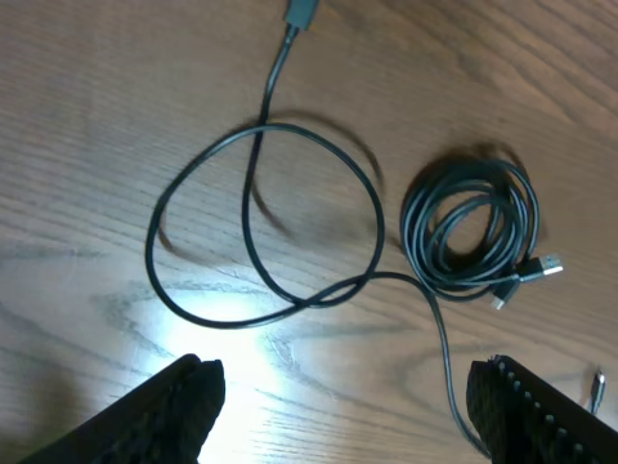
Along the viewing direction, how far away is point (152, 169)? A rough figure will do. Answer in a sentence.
In this image, the depth of point (152, 169) is roughly 27cm.
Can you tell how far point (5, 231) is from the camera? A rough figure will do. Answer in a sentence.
From where the picture was taken, point (5, 231) is about 26cm away.
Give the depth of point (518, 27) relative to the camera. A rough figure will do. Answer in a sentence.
The depth at point (518, 27) is 27cm.
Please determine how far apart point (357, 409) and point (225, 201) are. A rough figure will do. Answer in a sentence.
A straight line from point (357, 409) to point (225, 201) would be 19cm long.
